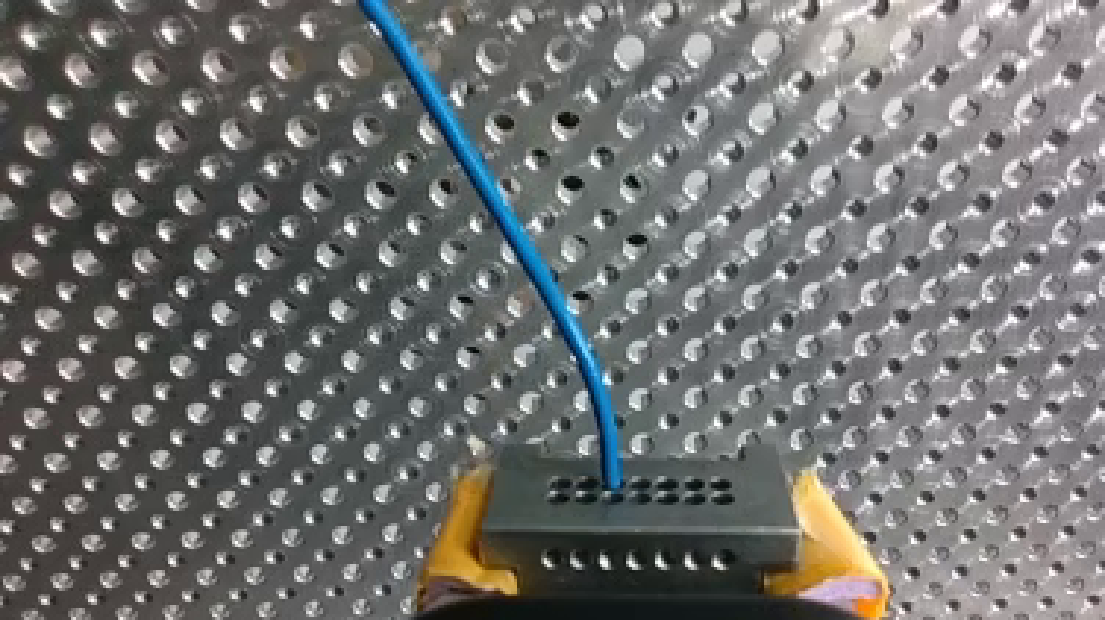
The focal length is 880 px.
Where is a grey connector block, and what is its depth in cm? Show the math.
Position in the image: (689, 533)
Endpoints: (486, 520), (794, 520)
Span in the image = 794 − 486 = 308 px
Actual span ≈ 4.0 cm
Depth = focal length × actual span ÷ span in the image = 880 × 4.0 ÷ 308 = 11.4 cm
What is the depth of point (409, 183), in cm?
27.9
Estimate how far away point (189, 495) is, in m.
0.34
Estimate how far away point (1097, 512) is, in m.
0.35
